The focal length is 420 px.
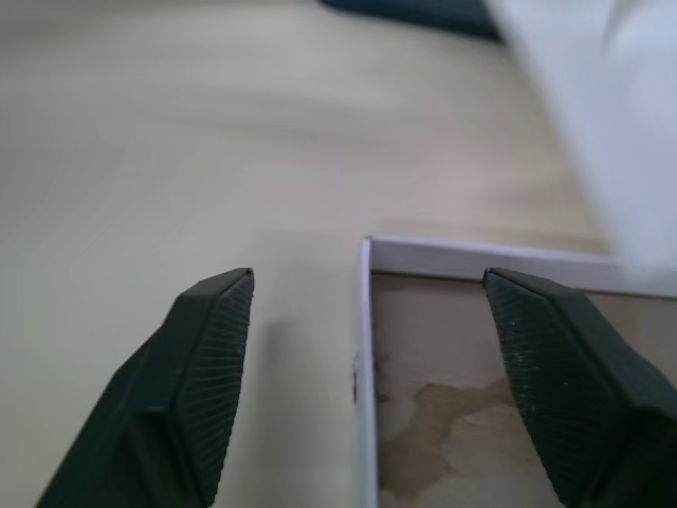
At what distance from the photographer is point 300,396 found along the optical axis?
100mm

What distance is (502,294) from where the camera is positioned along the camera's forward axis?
9.0 centimetres

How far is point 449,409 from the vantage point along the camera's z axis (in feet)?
0.337

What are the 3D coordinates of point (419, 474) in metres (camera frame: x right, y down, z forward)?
(0.020, 0.050, 0.095)

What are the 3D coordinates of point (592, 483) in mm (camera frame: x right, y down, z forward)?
(39, 34, 62)

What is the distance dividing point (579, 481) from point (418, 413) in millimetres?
41

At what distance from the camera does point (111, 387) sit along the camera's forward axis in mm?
59

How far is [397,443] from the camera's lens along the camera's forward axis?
97 millimetres

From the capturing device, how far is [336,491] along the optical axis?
91mm

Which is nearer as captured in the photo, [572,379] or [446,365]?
[572,379]

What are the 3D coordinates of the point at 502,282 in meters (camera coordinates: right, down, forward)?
(0.037, 0.006, 0.090)

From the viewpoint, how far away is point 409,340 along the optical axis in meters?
0.110

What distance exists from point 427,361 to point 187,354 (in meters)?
0.066

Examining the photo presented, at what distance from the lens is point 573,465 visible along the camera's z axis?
64mm

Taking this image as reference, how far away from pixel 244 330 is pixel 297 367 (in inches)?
0.82

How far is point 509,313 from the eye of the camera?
87 millimetres

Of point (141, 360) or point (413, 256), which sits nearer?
point (141, 360)

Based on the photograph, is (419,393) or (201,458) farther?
(419,393)

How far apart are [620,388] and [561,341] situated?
0.038 feet

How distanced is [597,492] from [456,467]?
3.9 cm
